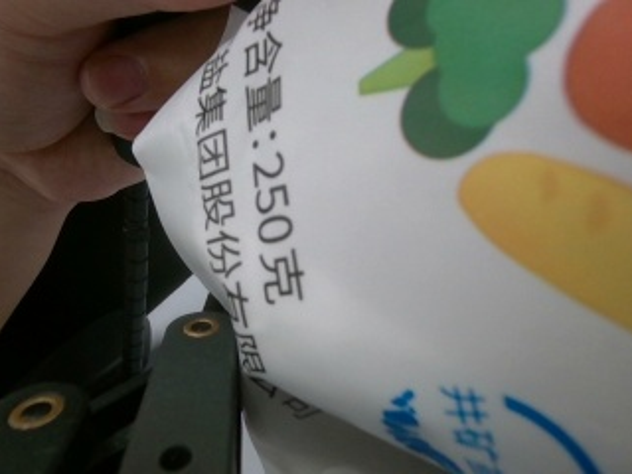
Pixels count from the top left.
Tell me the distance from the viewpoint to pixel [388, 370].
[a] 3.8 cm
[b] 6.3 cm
[b]
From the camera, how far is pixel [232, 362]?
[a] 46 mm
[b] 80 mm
[b]
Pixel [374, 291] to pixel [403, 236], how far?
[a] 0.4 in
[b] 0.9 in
[a]
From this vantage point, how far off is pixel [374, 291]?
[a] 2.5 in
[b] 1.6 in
[a]
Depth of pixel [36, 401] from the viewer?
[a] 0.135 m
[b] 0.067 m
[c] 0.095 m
[b]
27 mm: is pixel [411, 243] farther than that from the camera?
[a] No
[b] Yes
[b]
